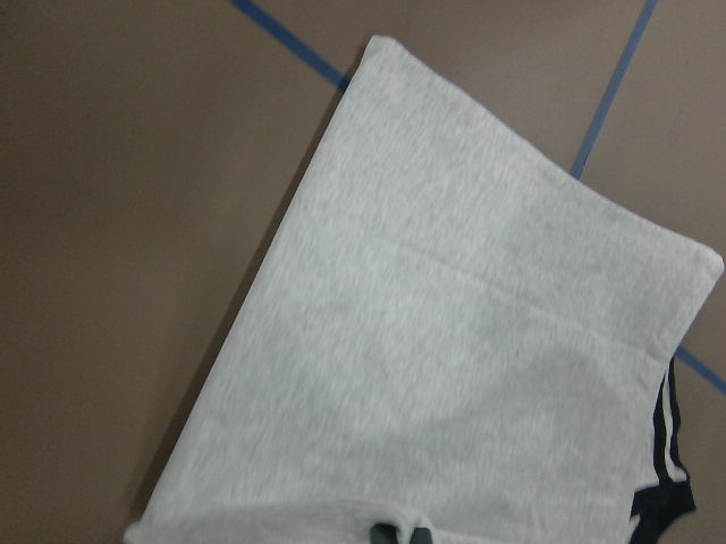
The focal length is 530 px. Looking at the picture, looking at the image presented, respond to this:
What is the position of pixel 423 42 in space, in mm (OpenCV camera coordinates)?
(43, -167, 377)

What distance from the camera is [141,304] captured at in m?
0.296

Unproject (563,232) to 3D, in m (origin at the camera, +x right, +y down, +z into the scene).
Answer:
(0.154, -0.032, 0.406)

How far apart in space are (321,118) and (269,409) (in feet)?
0.610

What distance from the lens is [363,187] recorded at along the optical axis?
0.345 metres

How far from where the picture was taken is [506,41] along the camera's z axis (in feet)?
1.345

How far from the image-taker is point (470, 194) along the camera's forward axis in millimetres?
376

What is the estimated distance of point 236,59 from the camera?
328 millimetres

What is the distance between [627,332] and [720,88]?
28.4 centimetres

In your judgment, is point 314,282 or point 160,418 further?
point 314,282

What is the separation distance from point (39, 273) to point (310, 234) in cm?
15.0

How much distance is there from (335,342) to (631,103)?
34.7 cm

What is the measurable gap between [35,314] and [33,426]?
5.8 cm

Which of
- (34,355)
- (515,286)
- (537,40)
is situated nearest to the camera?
(34,355)

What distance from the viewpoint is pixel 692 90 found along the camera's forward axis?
1.636 feet

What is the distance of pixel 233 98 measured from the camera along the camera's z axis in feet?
1.066

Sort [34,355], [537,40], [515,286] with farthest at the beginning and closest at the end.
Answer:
[537,40]
[515,286]
[34,355]

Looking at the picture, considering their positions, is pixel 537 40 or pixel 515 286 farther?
pixel 537 40

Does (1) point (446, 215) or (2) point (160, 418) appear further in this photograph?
(1) point (446, 215)

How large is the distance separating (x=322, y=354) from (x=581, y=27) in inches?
14.05

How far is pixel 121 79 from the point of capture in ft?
0.998

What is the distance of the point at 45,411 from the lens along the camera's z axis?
0.275 m

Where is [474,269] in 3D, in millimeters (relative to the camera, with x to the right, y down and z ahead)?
(78, -4, 372)
